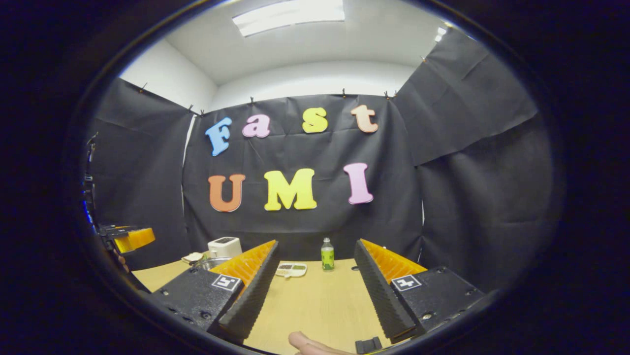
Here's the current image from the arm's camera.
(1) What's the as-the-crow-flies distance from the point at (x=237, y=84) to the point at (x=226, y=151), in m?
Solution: 1.408 m
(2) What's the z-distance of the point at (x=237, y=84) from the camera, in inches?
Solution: 62.0 in
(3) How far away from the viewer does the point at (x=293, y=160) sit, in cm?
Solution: 110.6 cm
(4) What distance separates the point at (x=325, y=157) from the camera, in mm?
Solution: 1103 mm
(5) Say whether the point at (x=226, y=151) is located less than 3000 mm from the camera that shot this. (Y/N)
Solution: Y
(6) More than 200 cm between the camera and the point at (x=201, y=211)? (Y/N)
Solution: N
